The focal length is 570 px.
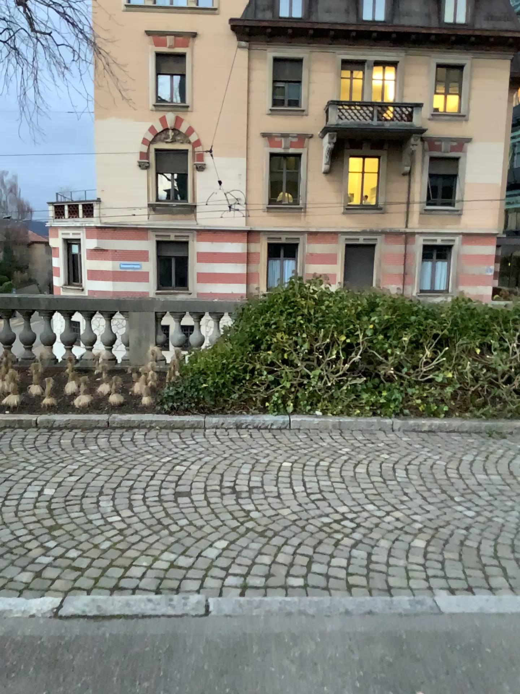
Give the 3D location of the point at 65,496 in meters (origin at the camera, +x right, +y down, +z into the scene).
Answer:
(-1.34, 1.08, 3.95)

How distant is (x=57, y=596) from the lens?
8.89ft

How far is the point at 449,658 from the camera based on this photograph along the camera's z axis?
231 centimetres

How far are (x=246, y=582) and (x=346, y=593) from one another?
51 cm

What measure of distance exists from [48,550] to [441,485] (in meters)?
2.78

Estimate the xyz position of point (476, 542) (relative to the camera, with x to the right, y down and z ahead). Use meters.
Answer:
(1.32, 1.23, 3.48)

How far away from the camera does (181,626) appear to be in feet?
8.03

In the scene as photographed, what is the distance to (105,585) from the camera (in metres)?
2.88

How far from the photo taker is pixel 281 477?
14.5 ft

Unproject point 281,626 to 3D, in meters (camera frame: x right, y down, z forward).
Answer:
(0.10, 1.24, 2.48)

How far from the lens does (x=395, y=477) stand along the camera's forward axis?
14.6ft

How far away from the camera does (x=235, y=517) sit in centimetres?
373

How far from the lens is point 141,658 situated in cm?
222

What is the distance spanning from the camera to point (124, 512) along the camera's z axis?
3750mm

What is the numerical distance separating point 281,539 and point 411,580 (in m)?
0.80
